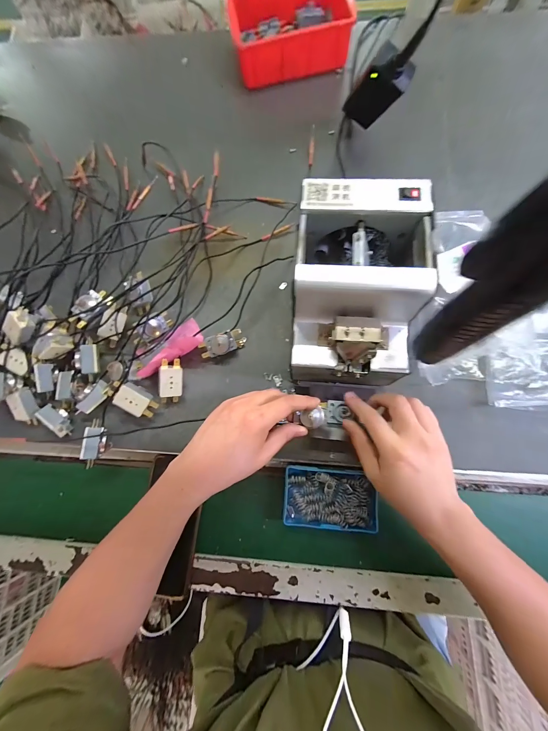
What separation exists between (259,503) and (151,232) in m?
0.418

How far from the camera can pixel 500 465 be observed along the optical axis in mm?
329

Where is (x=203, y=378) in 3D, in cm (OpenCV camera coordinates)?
(-9.9, 1.9, 38.5)

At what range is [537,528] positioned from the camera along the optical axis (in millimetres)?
383

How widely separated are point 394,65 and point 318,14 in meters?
0.324

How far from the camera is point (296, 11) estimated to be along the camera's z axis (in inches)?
19.37

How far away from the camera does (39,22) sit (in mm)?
1341

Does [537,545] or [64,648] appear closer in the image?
[64,648]

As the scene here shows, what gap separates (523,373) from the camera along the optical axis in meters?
0.324

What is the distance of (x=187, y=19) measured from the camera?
40.84 inches

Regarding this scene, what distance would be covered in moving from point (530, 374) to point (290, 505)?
0.326 m

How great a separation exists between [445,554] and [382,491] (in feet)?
0.248

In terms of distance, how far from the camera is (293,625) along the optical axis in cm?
33.8

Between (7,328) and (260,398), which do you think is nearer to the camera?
(260,398)

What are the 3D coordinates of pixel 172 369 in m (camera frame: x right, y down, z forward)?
(-0.133, 0.005, 0.361)

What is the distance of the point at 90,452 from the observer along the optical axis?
1.120 ft

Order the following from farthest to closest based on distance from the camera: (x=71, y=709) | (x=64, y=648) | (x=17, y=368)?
1. (x=17, y=368)
2. (x=64, y=648)
3. (x=71, y=709)

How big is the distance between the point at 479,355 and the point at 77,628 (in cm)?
51.5

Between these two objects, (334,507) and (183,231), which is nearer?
(334,507)

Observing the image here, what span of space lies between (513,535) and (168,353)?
54.8 cm

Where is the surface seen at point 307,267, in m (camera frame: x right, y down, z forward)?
(0.031, -0.091, 0.257)

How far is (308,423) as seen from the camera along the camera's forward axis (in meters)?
0.305

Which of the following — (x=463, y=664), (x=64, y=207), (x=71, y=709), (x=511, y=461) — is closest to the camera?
(x=71, y=709)
